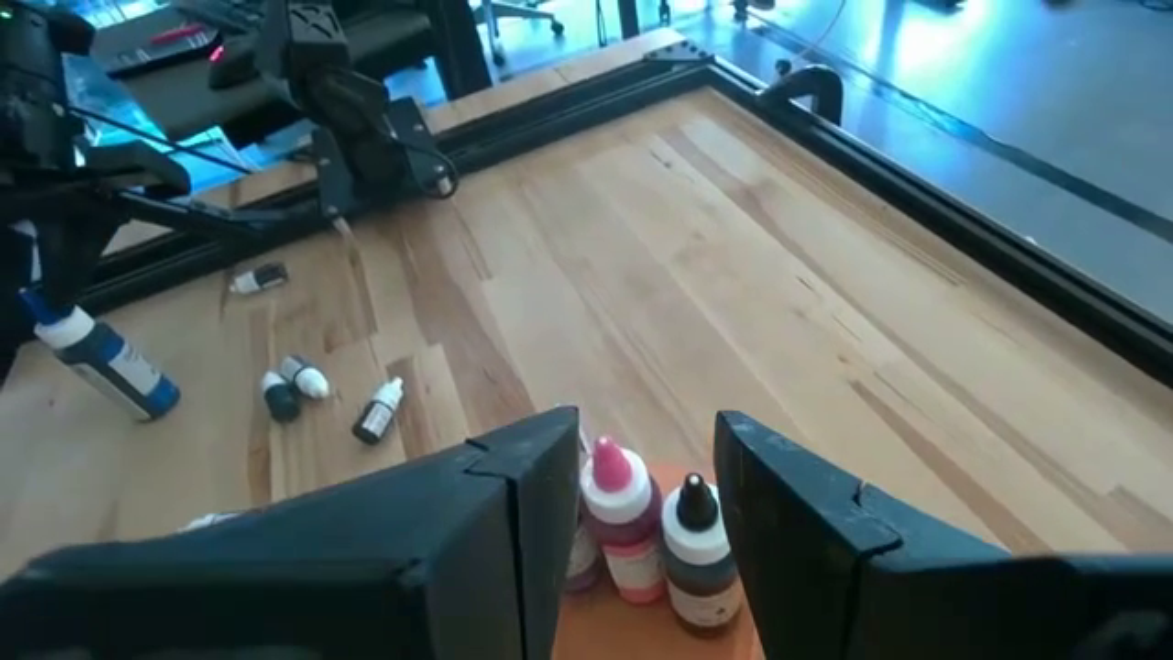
Q1. What's the depth to the bottle at (92, 349)?
[a] 56.4 centimeters
[b] 39.8 centimeters
A1. b

Q2. gripper aperture needed for the bottle at (92, 349)?
[a] 1.6 centimeters
[b] 3.5 centimeters
[c] 7.4 centimeters
A2. b

